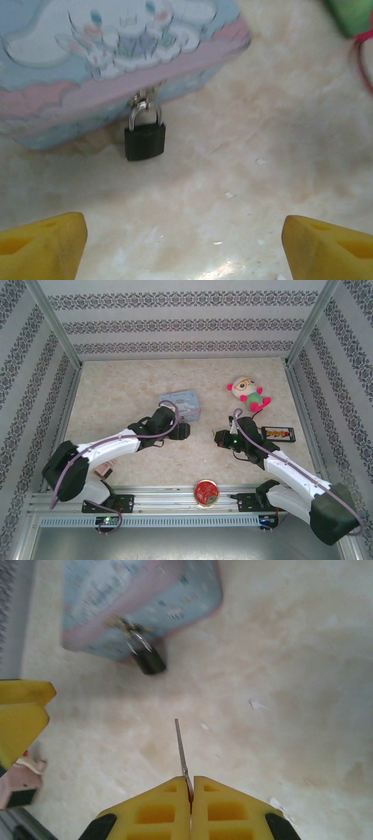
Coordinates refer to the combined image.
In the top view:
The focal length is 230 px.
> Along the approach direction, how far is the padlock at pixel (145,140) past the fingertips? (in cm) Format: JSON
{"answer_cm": 8.8}
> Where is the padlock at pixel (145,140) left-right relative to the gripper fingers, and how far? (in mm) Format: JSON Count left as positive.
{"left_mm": 30}
